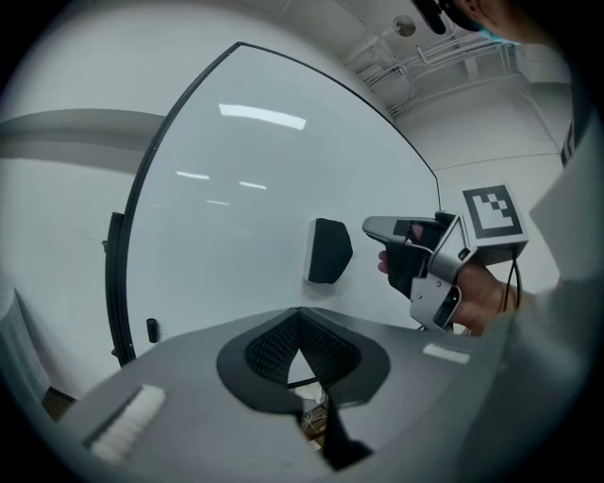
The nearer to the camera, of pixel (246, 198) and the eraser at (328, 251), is pixel (246, 198).
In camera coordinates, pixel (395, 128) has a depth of 46 cm.
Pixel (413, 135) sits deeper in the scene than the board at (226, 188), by 107 cm.
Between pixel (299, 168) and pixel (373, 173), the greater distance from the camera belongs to pixel (373, 173).
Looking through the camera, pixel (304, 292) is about 25 cm away.
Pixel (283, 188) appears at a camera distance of 24 cm.
